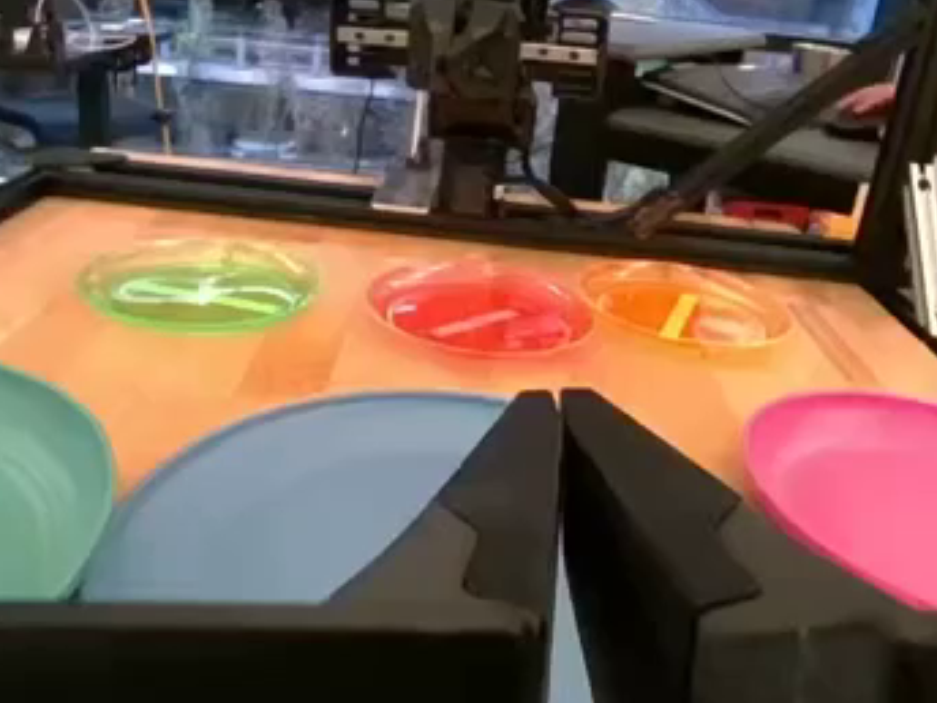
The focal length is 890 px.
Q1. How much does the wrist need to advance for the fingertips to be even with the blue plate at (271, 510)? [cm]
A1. 22.1cm along the approach axis.

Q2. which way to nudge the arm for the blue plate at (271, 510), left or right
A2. Easy: left.

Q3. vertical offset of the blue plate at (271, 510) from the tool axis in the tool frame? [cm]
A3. 16.9cm down.

